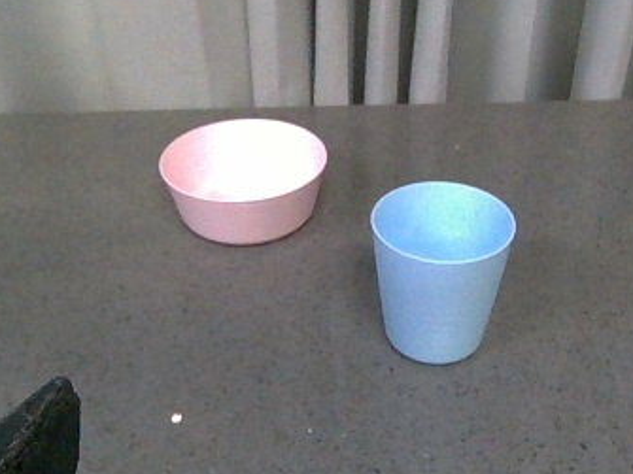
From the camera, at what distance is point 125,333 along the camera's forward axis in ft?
1.496

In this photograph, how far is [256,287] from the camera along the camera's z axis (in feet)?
1.611

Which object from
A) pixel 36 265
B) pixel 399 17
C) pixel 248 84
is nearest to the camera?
pixel 36 265

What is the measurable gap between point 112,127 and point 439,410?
17.41 inches

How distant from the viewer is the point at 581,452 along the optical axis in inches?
14.71

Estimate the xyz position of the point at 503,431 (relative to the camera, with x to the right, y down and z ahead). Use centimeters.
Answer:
(9.6, 10.0, 38.6)

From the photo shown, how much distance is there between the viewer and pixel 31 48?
0.706m

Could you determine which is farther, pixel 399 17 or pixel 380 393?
pixel 399 17

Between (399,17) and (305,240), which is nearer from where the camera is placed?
(305,240)

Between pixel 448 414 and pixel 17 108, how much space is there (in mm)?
543

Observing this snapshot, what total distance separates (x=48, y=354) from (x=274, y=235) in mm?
171

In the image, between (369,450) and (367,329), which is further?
(367,329)

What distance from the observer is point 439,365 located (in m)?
0.428

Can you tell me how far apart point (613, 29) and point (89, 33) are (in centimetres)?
48.1

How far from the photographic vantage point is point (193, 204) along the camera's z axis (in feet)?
1.697

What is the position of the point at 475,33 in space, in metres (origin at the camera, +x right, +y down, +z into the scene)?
(0.149, -0.191, 0.699)

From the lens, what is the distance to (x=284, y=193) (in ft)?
1.667

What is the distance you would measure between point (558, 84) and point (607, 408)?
1.418ft

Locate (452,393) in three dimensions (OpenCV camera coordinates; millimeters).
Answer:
(74, 85, 410)

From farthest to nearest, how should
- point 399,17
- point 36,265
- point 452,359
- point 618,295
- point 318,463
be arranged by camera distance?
point 399,17, point 36,265, point 618,295, point 452,359, point 318,463

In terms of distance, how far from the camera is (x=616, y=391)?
16.04 inches

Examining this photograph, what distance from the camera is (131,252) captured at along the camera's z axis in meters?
0.530
